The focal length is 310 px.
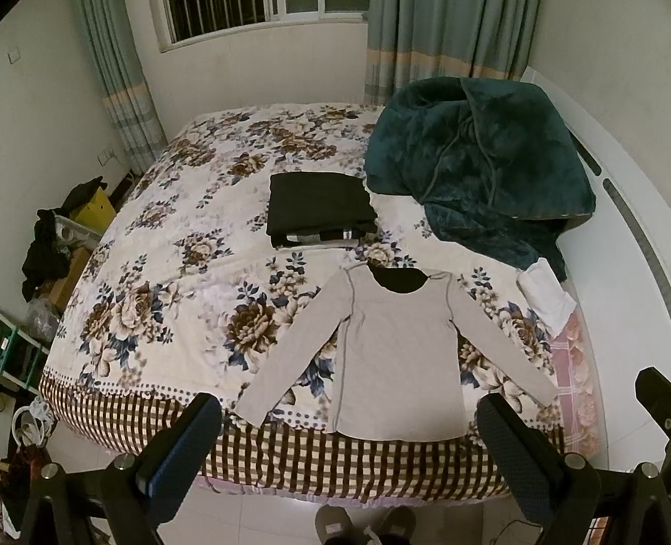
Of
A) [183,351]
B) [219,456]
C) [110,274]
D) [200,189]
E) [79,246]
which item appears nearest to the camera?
[219,456]

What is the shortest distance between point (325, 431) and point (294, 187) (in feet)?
2.17

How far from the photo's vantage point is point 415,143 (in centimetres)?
105.9

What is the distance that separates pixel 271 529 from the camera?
0.98 metres

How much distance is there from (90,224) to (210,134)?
100.1cm

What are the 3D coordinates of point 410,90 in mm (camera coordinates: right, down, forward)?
(297, -759, 1108)

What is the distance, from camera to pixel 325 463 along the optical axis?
58.8 centimetres

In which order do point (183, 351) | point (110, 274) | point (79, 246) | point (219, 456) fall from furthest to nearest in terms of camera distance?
point (79, 246) > point (110, 274) > point (183, 351) > point (219, 456)

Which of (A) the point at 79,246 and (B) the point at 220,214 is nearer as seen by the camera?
(B) the point at 220,214

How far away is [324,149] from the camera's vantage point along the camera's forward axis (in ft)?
4.06

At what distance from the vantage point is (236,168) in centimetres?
119.8

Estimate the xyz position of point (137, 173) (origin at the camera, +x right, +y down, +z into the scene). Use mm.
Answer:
(-1592, -838, 2074)

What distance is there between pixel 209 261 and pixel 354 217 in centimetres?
45.8

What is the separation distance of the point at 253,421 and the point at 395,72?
5.667 ft

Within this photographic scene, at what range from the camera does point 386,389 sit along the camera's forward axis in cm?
67.9

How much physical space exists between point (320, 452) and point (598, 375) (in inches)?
33.27

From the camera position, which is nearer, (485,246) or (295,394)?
(295,394)

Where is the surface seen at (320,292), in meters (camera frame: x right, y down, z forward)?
(-0.041, 0.053, 0.838)

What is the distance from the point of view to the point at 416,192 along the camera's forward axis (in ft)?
3.39

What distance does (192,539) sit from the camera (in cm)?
90.8

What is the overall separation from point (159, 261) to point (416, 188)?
898 mm

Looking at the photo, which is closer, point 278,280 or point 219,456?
point 219,456

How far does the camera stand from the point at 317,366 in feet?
2.36
